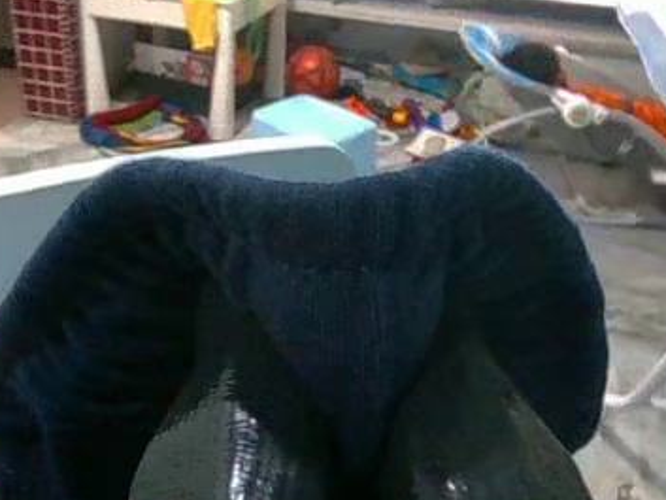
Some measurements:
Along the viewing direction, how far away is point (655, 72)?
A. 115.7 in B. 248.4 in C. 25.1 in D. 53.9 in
C
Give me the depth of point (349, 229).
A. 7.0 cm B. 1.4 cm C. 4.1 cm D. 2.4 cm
A
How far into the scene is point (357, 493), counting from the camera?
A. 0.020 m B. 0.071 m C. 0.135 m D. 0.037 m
B
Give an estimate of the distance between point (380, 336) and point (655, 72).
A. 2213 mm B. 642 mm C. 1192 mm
B
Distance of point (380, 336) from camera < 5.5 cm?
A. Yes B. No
B
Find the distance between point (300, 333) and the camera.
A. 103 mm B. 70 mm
B
